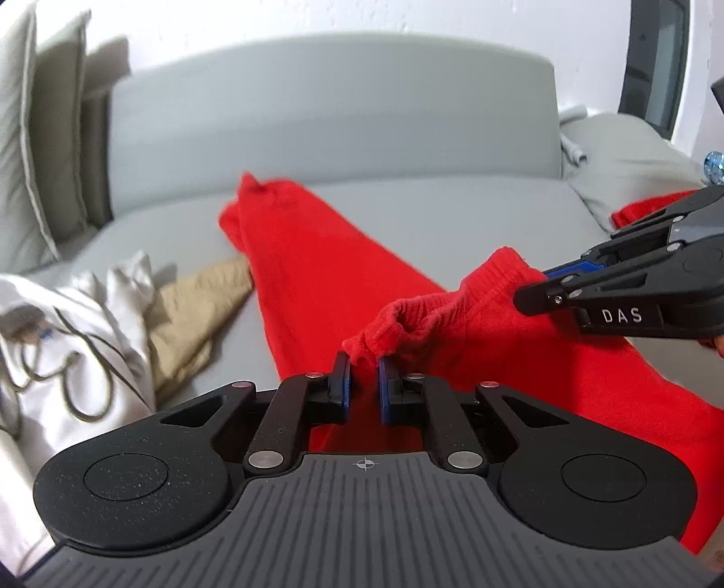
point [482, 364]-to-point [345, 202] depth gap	294 mm.
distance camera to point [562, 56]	566 mm.
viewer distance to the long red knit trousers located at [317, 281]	288 mm.
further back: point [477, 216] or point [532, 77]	Point [532, 77].
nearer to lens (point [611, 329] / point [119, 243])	Point [611, 329].
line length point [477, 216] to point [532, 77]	358 mm.
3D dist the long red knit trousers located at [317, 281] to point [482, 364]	172 mm.
